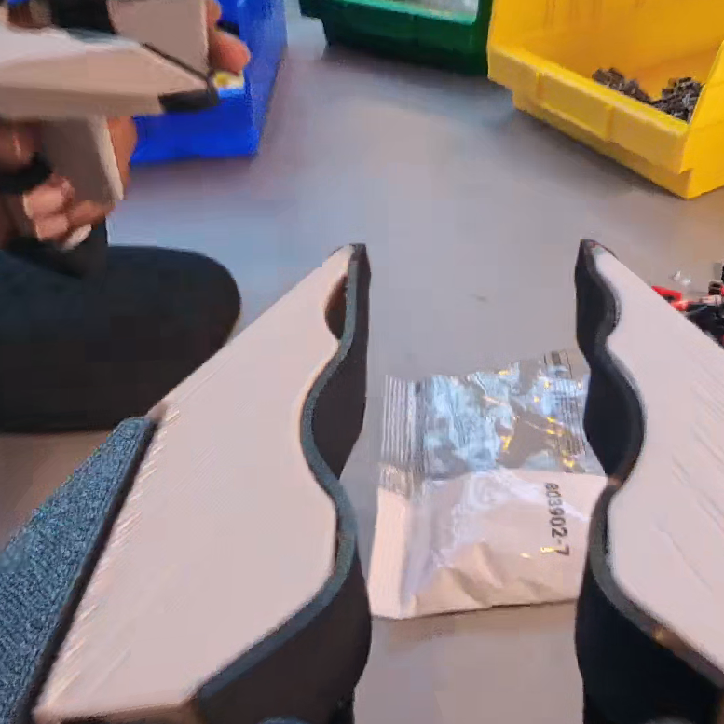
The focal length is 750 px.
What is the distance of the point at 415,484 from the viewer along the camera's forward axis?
29.1cm

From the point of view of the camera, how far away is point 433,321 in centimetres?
37.6

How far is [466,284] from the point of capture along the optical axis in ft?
1.305

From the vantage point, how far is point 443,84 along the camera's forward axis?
0.618 meters

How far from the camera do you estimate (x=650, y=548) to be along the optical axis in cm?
7.3

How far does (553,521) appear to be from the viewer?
249 mm

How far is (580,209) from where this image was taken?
1.446ft

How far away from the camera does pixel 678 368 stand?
3.74 inches
